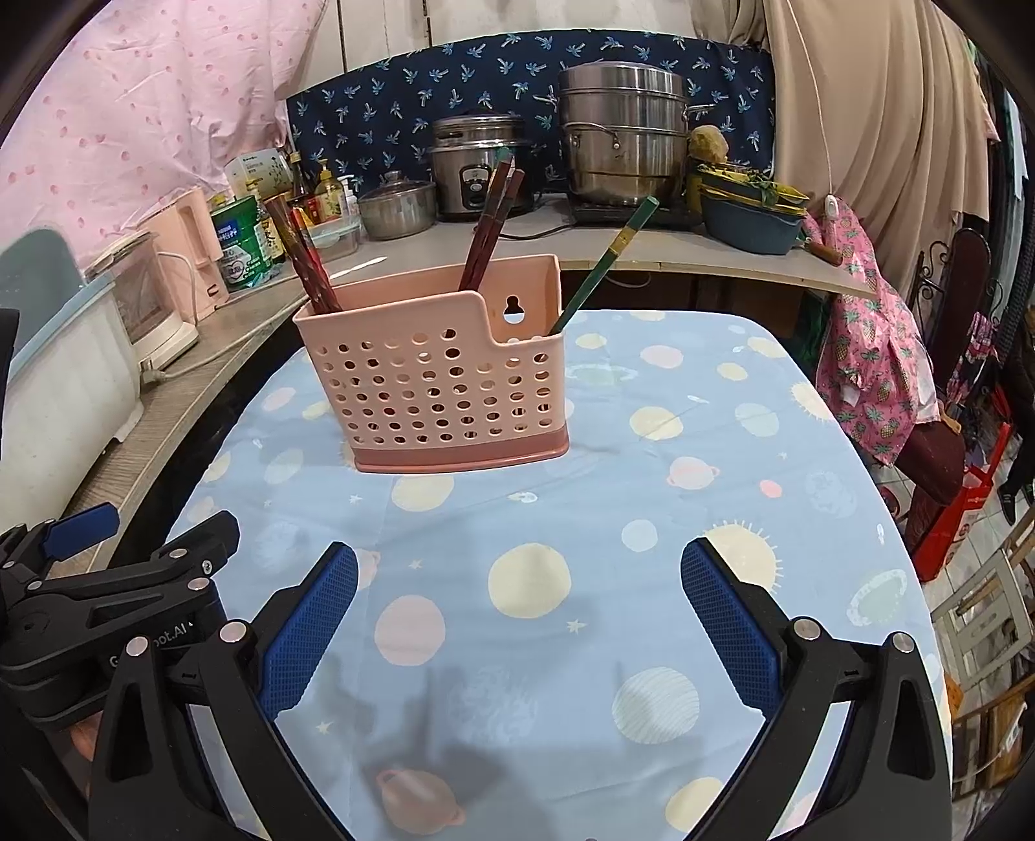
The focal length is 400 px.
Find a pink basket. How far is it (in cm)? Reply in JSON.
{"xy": [433, 383], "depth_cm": 26.7}
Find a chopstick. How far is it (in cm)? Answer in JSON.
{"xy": [645, 211], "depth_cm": 17.6}
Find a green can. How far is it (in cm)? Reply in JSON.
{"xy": [239, 231], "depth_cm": 60.1}
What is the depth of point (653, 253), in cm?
60.5
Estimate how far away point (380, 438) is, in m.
0.308
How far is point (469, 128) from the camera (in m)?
0.677
